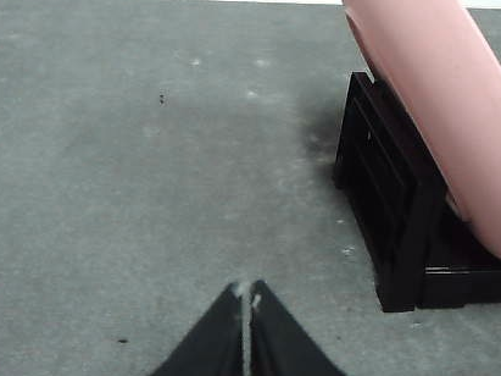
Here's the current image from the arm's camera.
1. how much do i slide the jaws over and up or down so they're lined up on the pink plate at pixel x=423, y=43
Use mm.
right: 64 millimetres, then up: 42 millimetres
2. lateral offset of the black rack at pixel x=430, y=264 from the gripper fingers? Use mm.
right: 88 millimetres
3. How far must the jaws travel forward to reach the level of the black rack at pixel x=430, y=264? Use mm.
131 millimetres
4. Give the along-axis distance from the fingertip plane to the pink plate. Use mm.
101 millimetres
